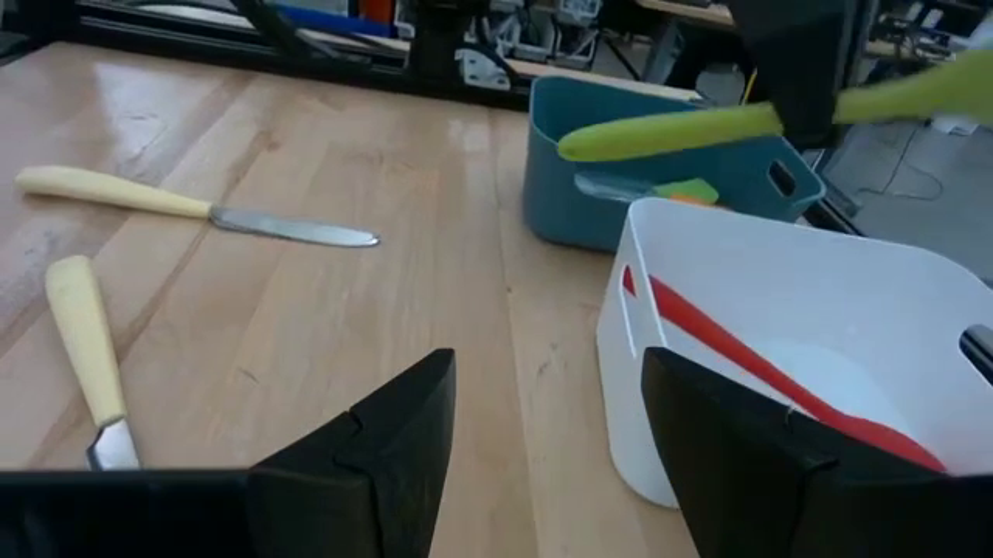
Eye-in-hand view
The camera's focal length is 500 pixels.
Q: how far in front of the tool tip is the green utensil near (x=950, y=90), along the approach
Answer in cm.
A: 5.9
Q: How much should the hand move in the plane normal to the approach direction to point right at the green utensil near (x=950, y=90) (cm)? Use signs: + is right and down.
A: (+12.1, -5.7)
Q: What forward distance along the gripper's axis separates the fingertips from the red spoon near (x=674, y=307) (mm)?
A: 164
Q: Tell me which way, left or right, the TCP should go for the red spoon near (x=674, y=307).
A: right
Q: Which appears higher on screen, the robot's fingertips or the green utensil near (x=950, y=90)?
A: the green utensil near (x=950, y=90)
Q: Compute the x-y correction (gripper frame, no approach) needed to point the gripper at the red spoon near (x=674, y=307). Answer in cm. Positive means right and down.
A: (+8.8, +5.8)
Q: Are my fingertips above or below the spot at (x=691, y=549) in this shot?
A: above
